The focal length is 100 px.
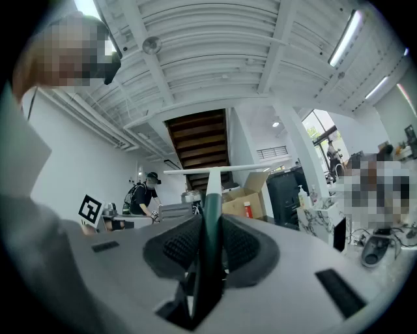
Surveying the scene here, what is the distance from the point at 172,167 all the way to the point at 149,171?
37.93 inches

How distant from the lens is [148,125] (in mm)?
1890

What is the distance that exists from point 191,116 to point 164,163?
7.555ft

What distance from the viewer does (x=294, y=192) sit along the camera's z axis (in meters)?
1.269

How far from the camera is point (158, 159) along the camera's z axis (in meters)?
3.081

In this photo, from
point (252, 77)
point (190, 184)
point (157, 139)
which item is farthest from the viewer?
point (190, 184)

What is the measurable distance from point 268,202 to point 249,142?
0.927 metres

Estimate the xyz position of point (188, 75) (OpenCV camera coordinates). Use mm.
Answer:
(-369, -1390, 1184)

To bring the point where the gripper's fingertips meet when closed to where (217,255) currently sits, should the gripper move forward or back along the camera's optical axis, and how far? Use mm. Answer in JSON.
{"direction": "back", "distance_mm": 31}

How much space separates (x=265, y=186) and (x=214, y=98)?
5.231 feet

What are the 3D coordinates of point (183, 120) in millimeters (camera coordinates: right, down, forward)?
(-601, -925, 1887)

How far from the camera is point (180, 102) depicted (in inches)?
58.06

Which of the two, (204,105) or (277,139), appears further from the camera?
(277,139)

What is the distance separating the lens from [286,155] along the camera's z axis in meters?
4.999

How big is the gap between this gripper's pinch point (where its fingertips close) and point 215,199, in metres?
0.019

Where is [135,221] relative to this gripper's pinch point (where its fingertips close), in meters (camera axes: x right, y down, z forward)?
(-0.187, 0.085, 0.082)

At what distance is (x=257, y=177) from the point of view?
120.6 centimetres

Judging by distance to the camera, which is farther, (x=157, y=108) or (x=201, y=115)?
(x=201, y=115)

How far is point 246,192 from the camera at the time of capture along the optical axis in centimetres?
142.9

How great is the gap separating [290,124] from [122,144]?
3.571 meters

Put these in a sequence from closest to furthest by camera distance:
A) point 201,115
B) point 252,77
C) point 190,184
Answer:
point 252,77 < point 201,115 < point 190,184

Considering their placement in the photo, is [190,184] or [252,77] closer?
[252,77]

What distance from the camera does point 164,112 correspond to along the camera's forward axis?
1.508 m

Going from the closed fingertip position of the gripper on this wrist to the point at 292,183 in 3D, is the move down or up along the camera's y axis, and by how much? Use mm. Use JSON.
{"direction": "down", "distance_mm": 241}

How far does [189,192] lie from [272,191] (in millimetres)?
1674

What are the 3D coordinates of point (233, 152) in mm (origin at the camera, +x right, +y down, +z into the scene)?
(537, -330, 2519)

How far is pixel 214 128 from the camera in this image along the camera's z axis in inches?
81.89
